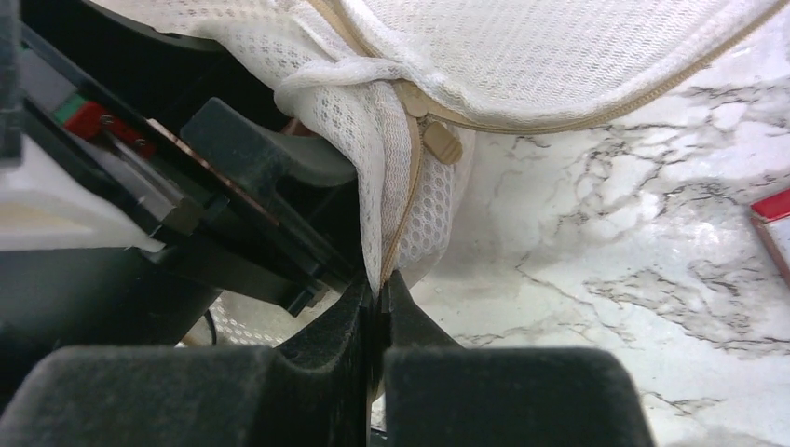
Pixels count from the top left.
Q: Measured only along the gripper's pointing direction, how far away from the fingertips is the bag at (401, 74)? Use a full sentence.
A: The approach depth from the fingertips to the bag is about 41 millimetres.
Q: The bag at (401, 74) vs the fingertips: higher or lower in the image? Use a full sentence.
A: The bag at (401, 74) is higher in the image.
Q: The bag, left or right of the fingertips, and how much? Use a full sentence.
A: To be in line with the bag, the fingertips should slide 9 millimetres to the right.
